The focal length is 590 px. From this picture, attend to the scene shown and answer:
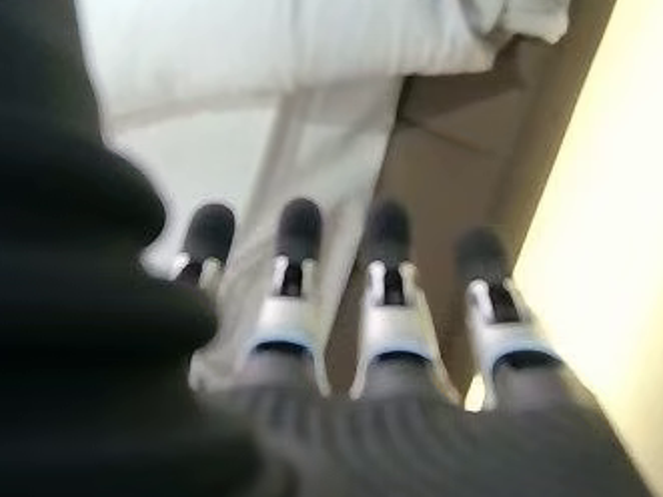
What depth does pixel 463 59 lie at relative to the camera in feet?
1.841

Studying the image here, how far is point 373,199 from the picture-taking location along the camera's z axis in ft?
2.567

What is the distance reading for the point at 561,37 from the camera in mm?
597

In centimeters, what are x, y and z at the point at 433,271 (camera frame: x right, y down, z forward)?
(11.6, 2.4, 71.5)

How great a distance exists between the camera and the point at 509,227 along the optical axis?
0.683m

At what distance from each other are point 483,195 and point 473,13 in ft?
0.657

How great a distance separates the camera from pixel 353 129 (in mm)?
727

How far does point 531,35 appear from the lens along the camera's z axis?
590mm

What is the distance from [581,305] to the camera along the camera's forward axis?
0.789 m

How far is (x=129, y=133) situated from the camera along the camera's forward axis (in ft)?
3.509

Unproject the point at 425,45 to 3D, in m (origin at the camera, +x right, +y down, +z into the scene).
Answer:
(0.088, -0.193, 0.555)

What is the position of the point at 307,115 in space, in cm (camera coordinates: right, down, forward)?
(-3.1, -15.9, 69.8)

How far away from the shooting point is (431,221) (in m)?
0.716
